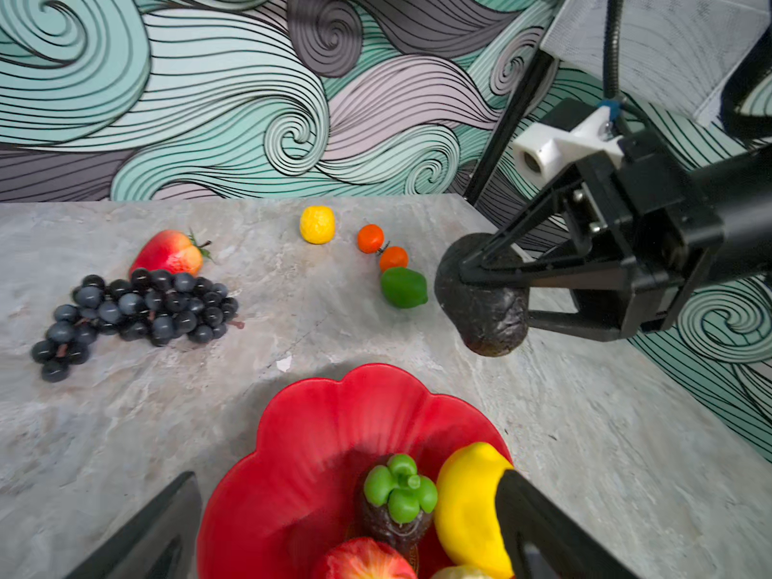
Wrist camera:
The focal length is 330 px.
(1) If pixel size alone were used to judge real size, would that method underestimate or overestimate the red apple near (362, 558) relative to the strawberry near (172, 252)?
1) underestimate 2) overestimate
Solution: 2)
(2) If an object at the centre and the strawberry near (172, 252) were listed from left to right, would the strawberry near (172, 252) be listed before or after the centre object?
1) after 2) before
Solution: 2)
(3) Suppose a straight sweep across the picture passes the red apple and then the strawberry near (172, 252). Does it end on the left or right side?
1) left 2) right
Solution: 1)
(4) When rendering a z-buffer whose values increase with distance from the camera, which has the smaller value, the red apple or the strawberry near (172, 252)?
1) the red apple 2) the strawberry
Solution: 1)
